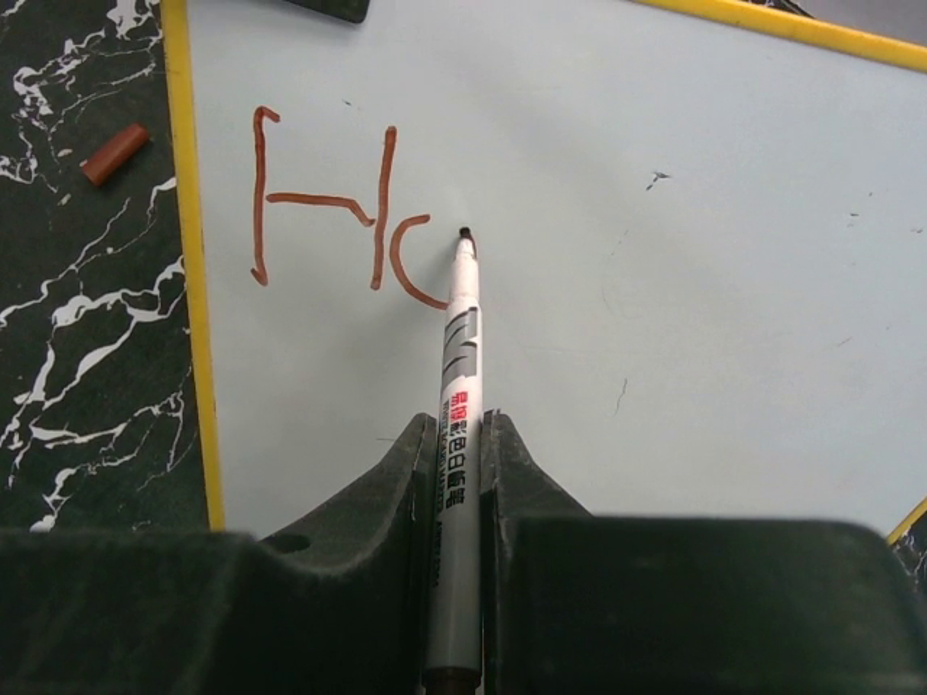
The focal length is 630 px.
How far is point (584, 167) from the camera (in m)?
0.187
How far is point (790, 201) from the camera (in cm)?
20.1
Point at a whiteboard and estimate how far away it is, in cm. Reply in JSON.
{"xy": [748, 290], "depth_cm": 22.2}
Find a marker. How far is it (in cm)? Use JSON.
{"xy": [461, 377], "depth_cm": 15.0}
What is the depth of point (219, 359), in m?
0.219
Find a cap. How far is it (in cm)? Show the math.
Pixel: (115, 152)
Opposite edges: (87, 177), (143, 127)
Span in pixels = sqrt((143 - 87)^2 + (177 - 127)^2) = 75 px
Real span ≈ 4.1 cm
Depth = focal length * real span / span in pixels = 630 * 4.1 / 75 = 34.4 cm
